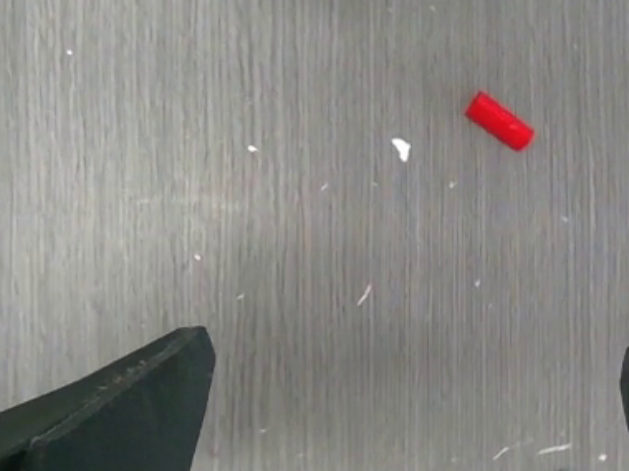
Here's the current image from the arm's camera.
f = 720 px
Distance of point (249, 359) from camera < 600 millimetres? Yes.
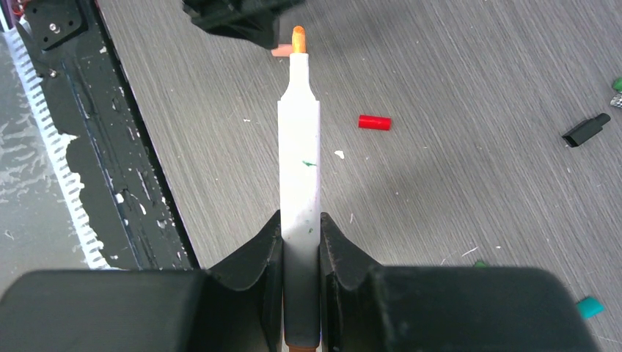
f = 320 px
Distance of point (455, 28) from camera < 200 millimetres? No.
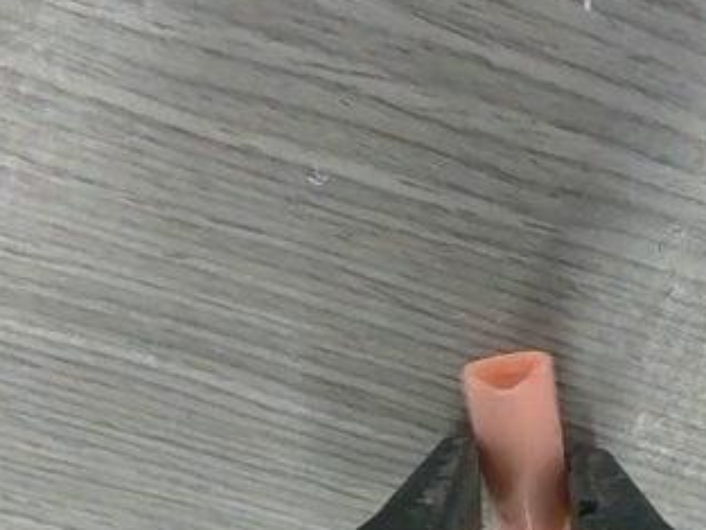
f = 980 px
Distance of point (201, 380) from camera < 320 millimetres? Yes.
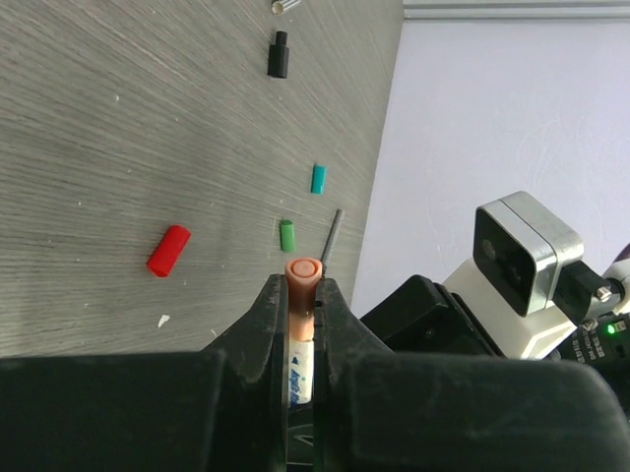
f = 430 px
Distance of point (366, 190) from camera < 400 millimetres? No.
